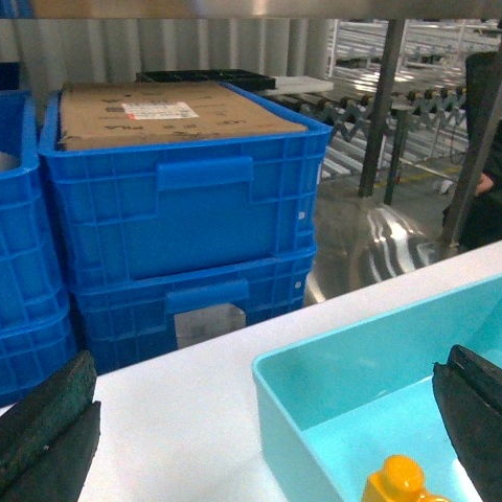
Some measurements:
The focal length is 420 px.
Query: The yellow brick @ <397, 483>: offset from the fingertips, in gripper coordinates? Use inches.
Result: You'd move 3.8 inches to the right, 7.5 inches down and 3.3 inches forward.
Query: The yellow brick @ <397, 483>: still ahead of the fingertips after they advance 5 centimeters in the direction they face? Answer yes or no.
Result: Yes.
